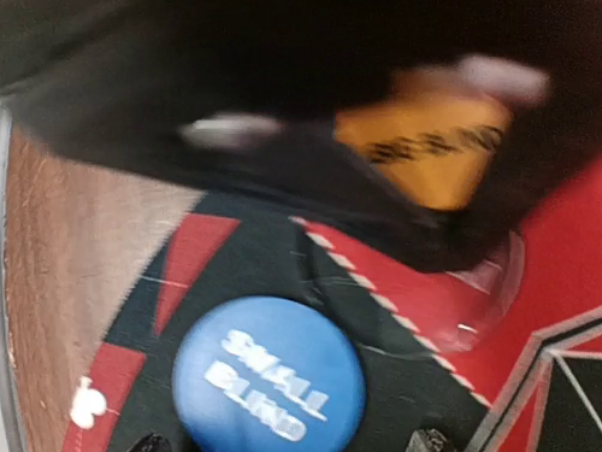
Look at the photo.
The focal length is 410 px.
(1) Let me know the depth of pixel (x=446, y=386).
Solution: around 98 mm
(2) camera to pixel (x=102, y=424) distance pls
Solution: around 104 mm
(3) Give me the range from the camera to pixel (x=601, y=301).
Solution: around 98 mm
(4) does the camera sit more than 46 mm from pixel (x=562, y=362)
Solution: yep
